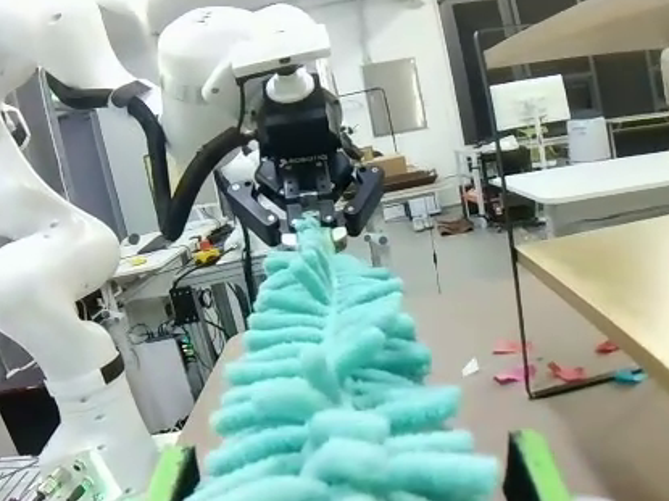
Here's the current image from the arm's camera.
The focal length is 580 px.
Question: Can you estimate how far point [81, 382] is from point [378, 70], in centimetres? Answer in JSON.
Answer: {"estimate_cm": 539.4}

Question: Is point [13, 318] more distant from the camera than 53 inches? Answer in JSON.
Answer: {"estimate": false}

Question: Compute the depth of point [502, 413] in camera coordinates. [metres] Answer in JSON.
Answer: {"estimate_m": 0.543}

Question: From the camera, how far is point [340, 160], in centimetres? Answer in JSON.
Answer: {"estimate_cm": 47.7}

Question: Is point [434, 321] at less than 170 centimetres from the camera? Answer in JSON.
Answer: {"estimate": true}

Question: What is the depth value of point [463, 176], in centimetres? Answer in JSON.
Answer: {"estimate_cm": 555.6}

